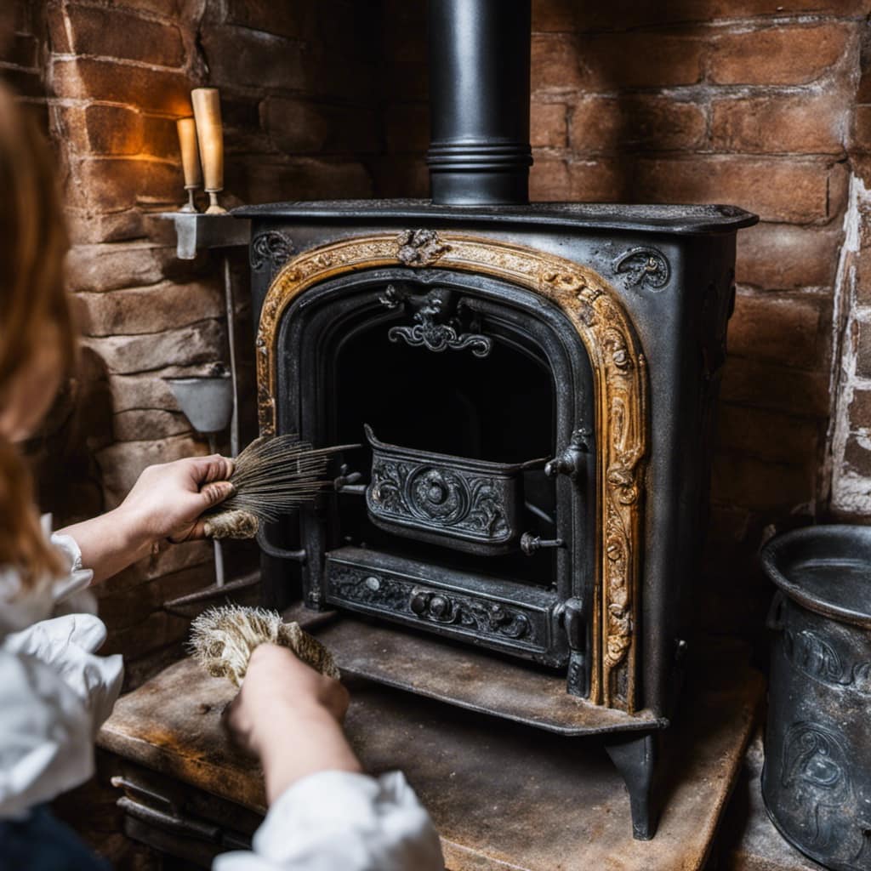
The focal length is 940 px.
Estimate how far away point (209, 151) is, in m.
1.744
